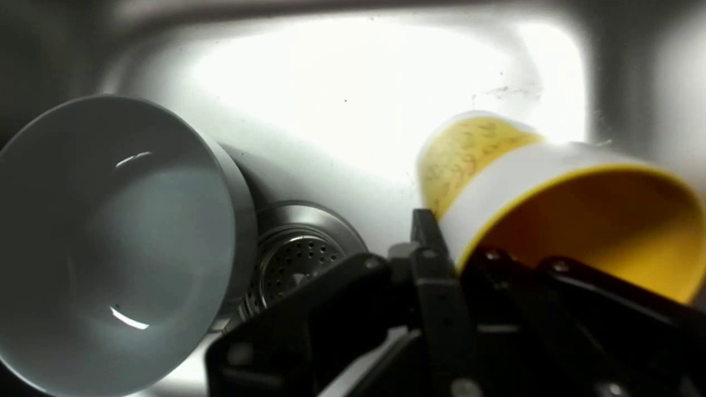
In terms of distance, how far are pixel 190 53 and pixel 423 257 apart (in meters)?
0.28

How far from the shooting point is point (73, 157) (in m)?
0.29

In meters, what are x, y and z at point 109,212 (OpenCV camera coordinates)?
(-0.189, 0.011, 0.318)

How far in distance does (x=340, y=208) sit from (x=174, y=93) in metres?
0.16

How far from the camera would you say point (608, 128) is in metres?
0.25

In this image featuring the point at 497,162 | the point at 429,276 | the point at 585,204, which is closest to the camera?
the point at 429,276

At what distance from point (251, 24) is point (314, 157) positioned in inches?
4.49

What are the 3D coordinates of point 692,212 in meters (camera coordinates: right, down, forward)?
(0.114, 0.005, 0.136)

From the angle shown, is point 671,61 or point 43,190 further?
point 43,190

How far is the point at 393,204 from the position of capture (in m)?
0.28

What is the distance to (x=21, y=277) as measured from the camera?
0.28 meters

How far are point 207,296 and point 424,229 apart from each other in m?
0.21

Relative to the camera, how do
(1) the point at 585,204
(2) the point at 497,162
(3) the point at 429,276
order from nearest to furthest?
(3) the point at 429,276
(2) the point at 497,162
(1) the point at 585,204

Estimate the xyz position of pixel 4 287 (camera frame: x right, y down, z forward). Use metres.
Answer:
(-0.233, 0.059, 0.274)

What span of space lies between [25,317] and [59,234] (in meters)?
0.06

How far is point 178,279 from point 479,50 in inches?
10.51

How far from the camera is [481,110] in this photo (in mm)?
267

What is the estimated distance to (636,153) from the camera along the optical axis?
0.810ft

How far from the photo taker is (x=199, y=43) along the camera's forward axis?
32.0 centimetres

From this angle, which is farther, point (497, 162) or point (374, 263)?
point (497, 162)

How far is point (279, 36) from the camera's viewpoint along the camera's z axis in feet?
1.00

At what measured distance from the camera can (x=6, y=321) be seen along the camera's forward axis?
26.7 centimetres
